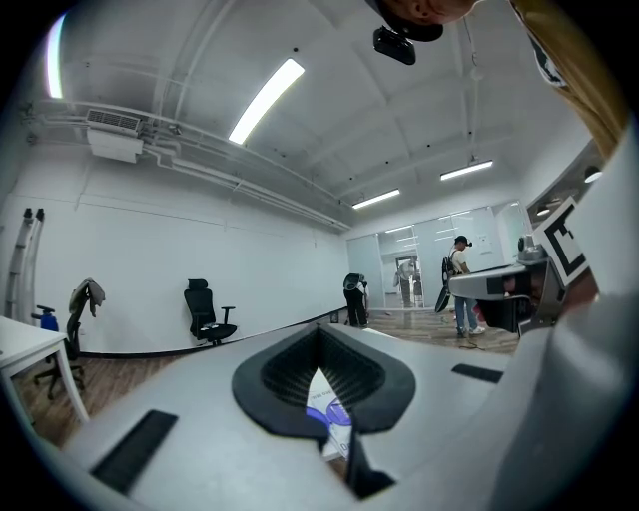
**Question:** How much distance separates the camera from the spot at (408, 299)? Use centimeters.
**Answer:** Roughly 374.0 centimeters from the viewpoint.

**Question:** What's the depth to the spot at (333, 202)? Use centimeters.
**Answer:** The depth is 425.2 centimeters.

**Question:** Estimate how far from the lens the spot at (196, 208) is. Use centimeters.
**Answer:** The depth is 203.7 centimeters.

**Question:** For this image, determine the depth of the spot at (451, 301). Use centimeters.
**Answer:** Looks like 291.1 centimeters.

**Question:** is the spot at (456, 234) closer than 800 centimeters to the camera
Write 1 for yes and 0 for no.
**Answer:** 1

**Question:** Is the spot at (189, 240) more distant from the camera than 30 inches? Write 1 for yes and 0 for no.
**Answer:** 1

